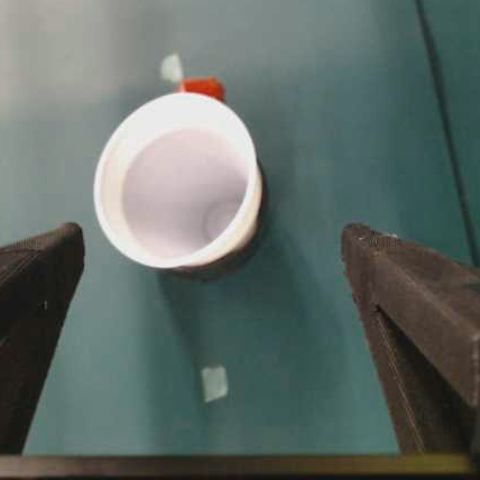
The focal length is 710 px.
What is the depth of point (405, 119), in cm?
41.0
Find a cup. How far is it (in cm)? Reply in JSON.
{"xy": [177, 176], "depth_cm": 36.1}
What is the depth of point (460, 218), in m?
0.396
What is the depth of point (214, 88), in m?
0.343
